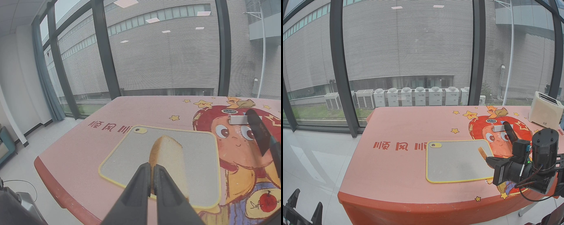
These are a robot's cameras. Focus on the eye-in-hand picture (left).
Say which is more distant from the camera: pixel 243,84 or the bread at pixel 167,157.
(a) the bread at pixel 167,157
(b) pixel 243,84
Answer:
b
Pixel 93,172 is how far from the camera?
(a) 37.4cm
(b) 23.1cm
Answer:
b
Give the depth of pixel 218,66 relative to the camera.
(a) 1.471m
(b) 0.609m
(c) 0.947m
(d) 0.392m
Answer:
c
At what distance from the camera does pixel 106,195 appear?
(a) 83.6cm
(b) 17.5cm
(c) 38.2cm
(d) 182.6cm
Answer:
b
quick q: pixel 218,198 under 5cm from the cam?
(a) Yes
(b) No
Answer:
b
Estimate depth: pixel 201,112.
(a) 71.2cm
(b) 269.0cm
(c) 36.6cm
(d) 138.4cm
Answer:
c
